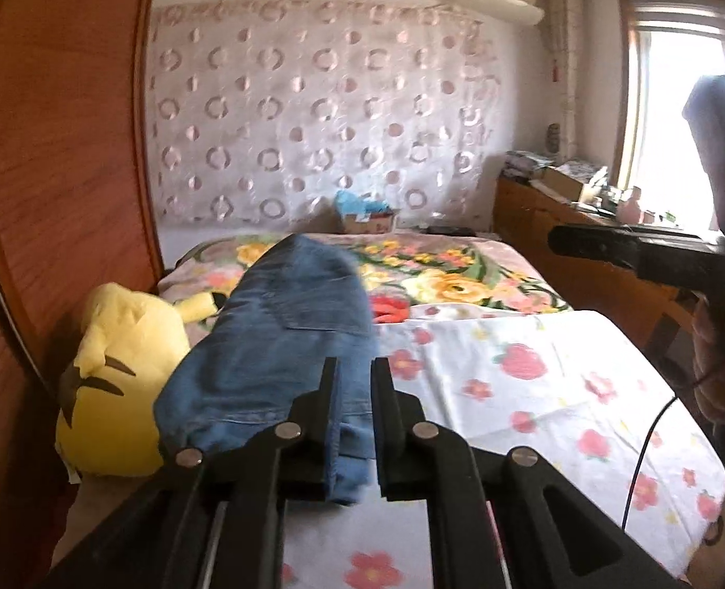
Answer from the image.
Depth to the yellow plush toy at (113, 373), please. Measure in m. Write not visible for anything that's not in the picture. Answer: 0.39 m.
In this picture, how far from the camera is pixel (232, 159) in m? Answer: About 1.73 m from the camera.
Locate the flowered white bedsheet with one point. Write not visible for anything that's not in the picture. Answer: (542, 373)
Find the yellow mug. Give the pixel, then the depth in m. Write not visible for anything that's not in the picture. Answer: not visible
